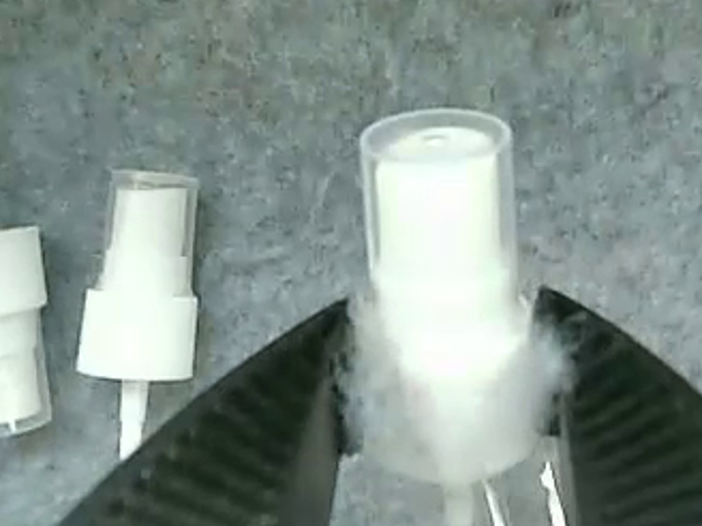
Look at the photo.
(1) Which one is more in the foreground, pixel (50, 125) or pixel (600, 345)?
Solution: Pixel (600, 345)
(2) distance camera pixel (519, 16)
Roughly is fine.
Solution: 20 cm
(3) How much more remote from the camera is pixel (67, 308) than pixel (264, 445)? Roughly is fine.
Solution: 11 cm
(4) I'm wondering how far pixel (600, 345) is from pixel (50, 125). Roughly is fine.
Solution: 14 cm
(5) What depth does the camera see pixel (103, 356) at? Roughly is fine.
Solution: 20 cm
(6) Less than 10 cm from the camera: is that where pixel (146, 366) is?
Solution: No
